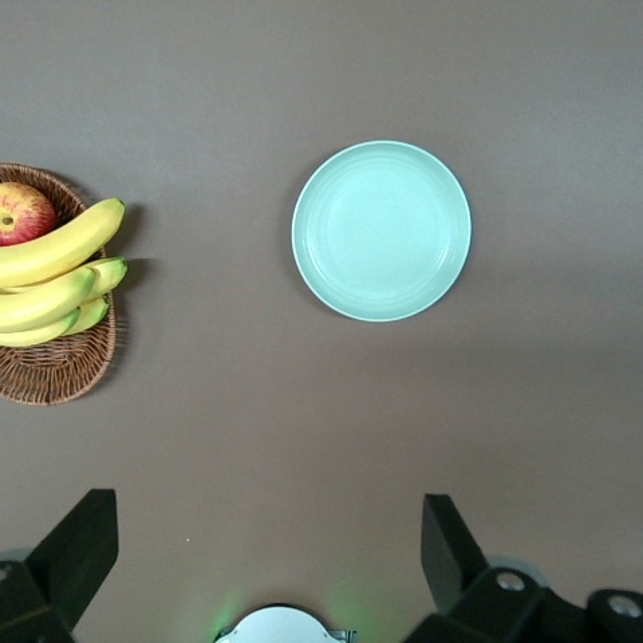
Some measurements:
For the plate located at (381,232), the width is 8 inches.
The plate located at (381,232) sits 23 inches from the camera.
